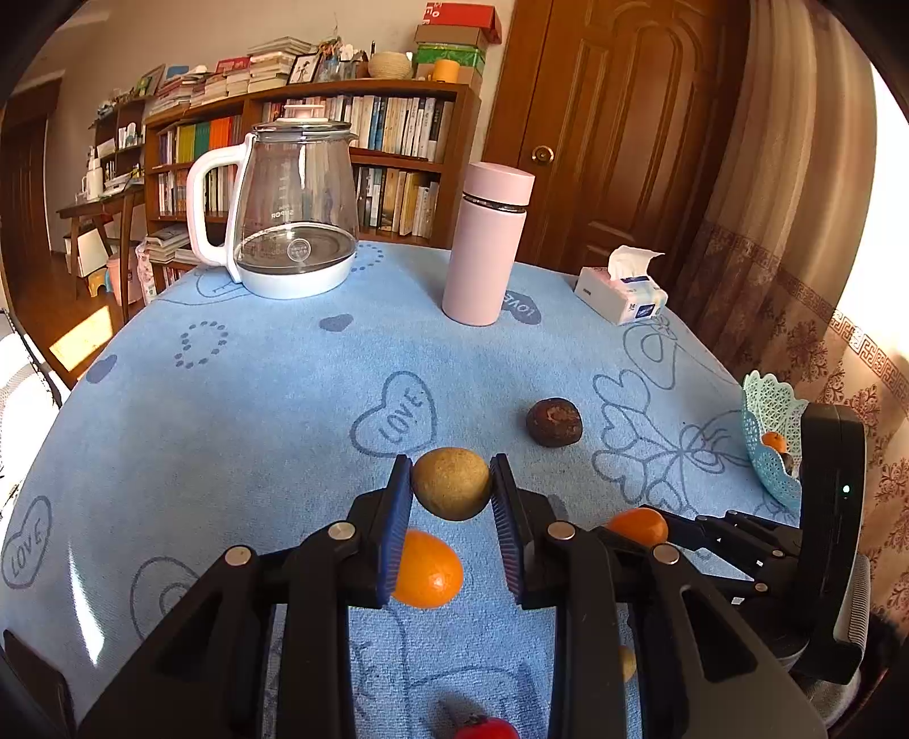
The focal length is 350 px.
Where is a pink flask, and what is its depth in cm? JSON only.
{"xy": [497, 191], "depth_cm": 27.2}
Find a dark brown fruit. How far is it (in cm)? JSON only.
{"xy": [554, 422], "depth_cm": 24.1}
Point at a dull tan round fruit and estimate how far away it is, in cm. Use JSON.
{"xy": [449, 478], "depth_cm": 10.8}
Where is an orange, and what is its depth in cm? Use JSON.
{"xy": [430, 576], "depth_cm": 13.3}
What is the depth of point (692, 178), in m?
0.867
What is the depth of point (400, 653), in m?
0.123
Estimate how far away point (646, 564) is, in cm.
6.3
